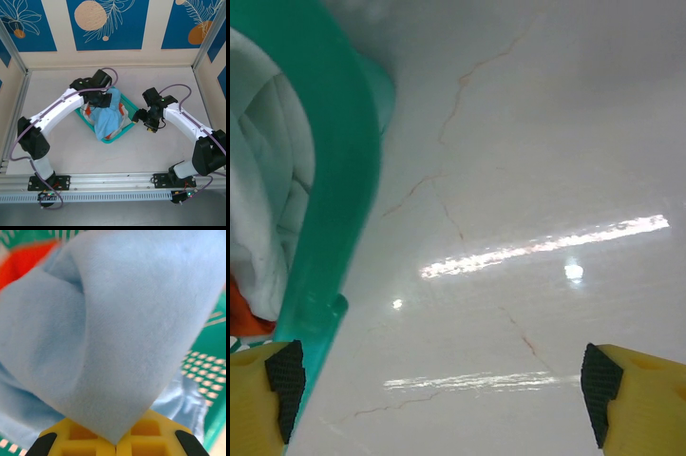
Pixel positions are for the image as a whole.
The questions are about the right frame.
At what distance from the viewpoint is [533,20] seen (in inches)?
5.57

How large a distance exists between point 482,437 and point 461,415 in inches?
0.93

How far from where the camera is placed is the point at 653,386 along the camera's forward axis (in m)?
0.070

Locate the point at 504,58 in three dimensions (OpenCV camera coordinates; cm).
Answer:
(1.9, -6.8, 15.0)

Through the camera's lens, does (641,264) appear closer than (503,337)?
Yes

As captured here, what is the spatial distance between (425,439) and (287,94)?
25.9 centimetres

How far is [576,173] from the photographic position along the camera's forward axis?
0.537ft

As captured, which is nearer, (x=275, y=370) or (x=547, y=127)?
(x=275, y=370)

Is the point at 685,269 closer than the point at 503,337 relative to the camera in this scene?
Yes

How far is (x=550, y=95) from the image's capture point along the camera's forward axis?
0.152 meters

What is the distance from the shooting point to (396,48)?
15.9cm

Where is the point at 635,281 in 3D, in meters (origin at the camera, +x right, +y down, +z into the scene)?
(0.083, 0.025, 0.179)

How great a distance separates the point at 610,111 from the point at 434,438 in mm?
256

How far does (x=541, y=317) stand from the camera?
203 millimetres

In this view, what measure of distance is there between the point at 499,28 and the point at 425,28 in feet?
0.099

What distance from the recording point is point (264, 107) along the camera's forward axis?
0.164m

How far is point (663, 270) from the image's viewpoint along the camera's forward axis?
0.173 m
